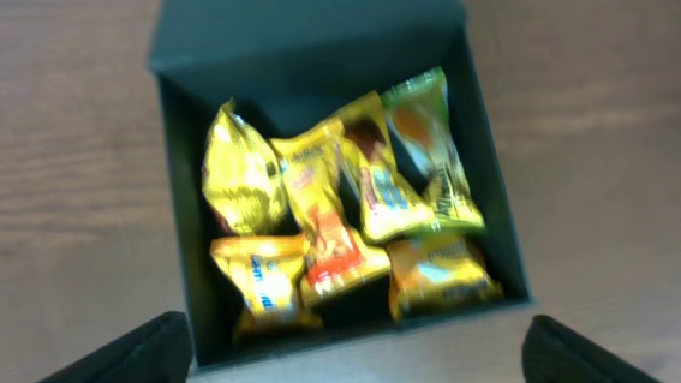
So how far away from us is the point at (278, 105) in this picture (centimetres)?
The depth is 31 centimetres.

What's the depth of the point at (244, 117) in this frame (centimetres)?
32 centimetres or so.

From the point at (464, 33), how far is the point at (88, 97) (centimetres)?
29 centimetres or so.

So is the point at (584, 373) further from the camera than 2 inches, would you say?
Yes

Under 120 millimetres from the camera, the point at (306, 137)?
No

